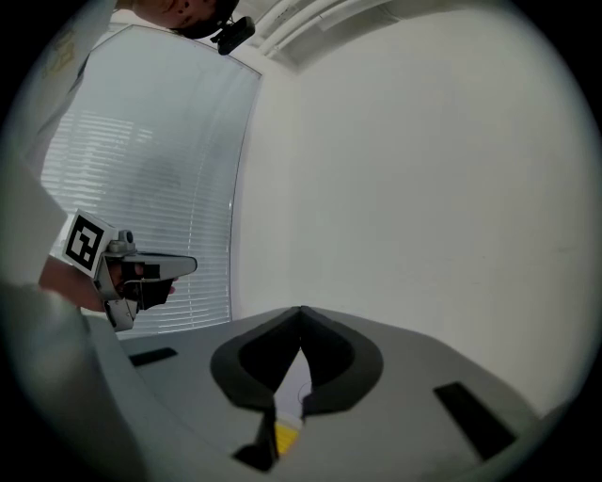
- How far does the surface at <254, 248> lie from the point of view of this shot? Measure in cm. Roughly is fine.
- about 59 centimeters
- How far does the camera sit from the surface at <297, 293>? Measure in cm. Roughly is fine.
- about 64 centimeters
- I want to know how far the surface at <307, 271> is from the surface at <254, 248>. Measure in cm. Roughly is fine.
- about 25 centimeters
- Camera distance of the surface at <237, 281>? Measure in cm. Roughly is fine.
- about 51 centimeters
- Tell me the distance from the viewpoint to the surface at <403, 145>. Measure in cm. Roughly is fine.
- about 36 centimeters
